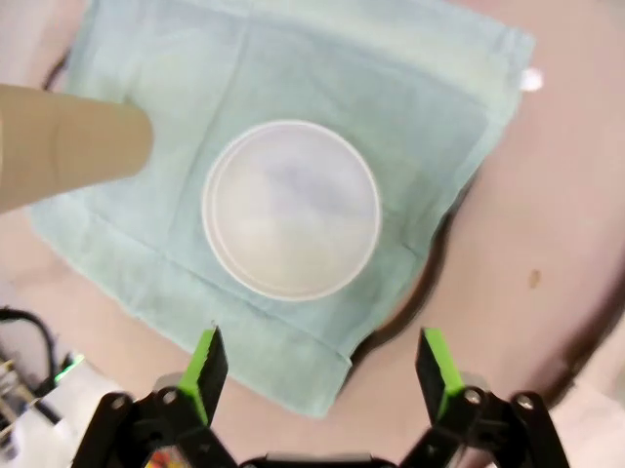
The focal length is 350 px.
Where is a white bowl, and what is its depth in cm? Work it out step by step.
Location: (291, 209)
Endpoints: (201, 210), (381, 210)
Size in the image = 381 - 201 = 180 px
Real size ≈ 12.4 cm
Distance = focal length * real size / size in the image = 350 * 12.4 / 180 = 24.1 cm
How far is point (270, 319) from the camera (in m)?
0.30
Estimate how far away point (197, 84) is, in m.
0.26
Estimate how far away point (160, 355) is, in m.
0.35
